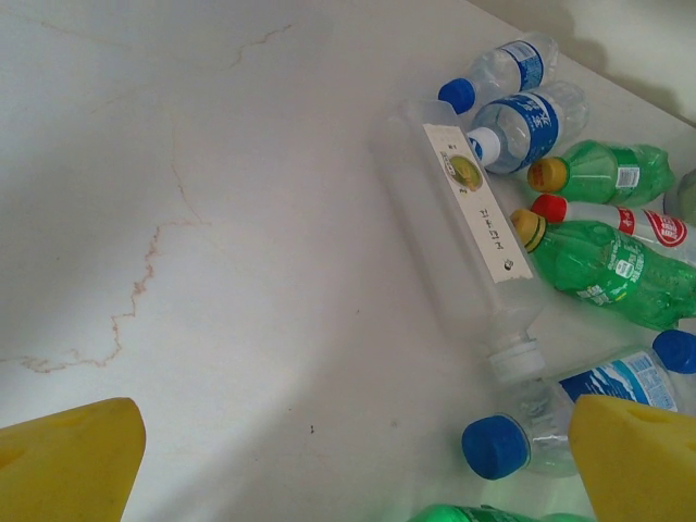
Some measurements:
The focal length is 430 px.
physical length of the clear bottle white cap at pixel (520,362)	3.0 cm
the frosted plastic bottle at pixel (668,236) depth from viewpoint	35.7 cm
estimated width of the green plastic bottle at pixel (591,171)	5.2 cm
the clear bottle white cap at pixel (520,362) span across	1.9 cm
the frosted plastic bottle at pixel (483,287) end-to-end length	20.6 cm
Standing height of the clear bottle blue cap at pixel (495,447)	4.2 cm
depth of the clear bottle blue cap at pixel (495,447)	22.3 cm
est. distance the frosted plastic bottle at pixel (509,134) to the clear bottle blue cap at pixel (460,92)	6.4 cm
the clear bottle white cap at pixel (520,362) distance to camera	25.6 cm
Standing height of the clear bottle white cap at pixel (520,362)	4.2 cm
